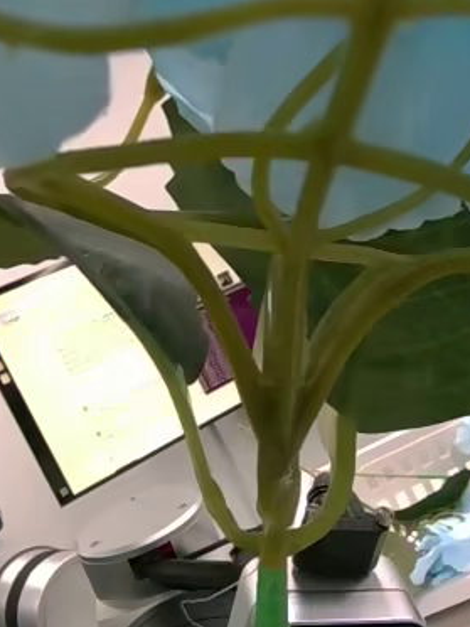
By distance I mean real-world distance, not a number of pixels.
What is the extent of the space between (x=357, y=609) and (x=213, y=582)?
148mm

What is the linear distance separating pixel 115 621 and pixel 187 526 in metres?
0.05

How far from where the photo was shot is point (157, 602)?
0.28 meters

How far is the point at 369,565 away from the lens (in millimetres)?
157

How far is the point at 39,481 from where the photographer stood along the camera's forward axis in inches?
99.81

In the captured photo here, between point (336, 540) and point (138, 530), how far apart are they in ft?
0.55

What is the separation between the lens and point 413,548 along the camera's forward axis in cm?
63.2

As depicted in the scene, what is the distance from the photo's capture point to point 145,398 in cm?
202.5

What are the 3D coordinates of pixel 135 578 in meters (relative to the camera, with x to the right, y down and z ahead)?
(-0.044, 0.117, 0.285)

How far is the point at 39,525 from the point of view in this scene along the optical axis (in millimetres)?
2534

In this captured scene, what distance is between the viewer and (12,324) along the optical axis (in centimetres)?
192.1

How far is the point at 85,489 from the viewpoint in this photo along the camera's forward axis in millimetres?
1910

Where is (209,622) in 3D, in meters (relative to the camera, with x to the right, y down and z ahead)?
(-0.010, 0.120, 0.248)

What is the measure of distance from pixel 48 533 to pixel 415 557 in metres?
2.21

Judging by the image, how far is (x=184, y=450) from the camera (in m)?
2.38

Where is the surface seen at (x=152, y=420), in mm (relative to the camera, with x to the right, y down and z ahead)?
(-252, 330, 2021)
